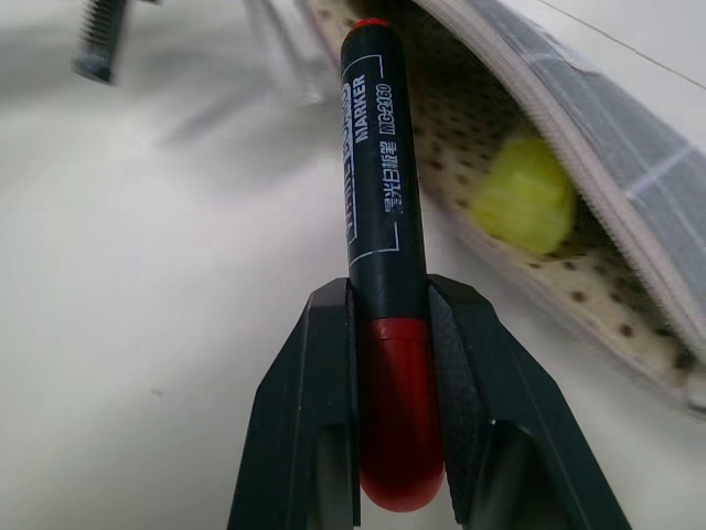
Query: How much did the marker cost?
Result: Can't tell from the photo.
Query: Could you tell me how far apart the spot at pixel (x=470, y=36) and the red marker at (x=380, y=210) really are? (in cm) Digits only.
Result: 5
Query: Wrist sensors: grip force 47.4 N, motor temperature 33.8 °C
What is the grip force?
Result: 47.4 N
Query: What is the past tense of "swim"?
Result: Swam.
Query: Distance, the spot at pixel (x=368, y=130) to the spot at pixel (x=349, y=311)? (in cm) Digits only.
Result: 5
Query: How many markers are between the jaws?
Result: There is one marker between the jaws.
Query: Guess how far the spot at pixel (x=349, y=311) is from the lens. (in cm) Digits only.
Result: 8
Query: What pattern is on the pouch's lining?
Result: Dark spots on beige.
